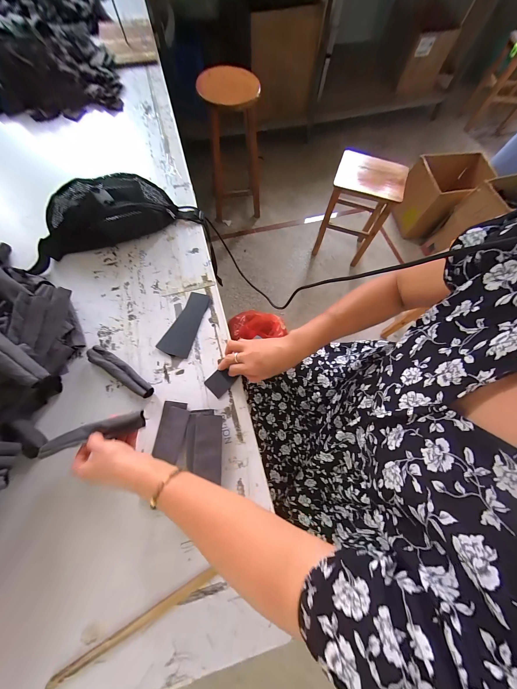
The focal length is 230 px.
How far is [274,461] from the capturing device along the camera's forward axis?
0.659m

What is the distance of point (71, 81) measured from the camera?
67.9 cm

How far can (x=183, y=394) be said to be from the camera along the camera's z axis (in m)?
0.452

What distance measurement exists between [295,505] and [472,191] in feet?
5.554

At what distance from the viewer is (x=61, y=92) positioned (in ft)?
2.222

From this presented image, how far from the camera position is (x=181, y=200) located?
60.2 cm

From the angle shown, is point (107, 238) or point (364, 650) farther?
point (107, 238)

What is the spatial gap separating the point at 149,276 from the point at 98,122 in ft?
1.972

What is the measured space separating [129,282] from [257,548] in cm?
54.3

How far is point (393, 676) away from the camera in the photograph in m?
0.151

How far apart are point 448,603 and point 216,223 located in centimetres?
179.9

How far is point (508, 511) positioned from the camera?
0.153m

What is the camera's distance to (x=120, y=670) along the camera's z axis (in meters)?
0.327

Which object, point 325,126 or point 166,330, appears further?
point 325,126

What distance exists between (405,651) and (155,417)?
0.408m

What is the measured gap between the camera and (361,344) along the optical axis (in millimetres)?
610

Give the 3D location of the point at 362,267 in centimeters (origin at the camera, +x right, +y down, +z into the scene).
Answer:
(68.1, -50.3, 152.8)

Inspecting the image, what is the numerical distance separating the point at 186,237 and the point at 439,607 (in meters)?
0.678

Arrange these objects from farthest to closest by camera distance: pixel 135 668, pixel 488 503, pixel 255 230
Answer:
pixel 255 230 → pixel 135 668 → pixel 488 503

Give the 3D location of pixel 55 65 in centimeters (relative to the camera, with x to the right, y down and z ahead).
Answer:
(-57.0, -78.4, 65.7)

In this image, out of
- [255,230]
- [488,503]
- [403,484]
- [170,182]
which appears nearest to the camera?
[488,503]

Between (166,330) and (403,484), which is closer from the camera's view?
(403,484)

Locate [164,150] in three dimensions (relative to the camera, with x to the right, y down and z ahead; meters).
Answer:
(-0.265, -0.549, 0.661)
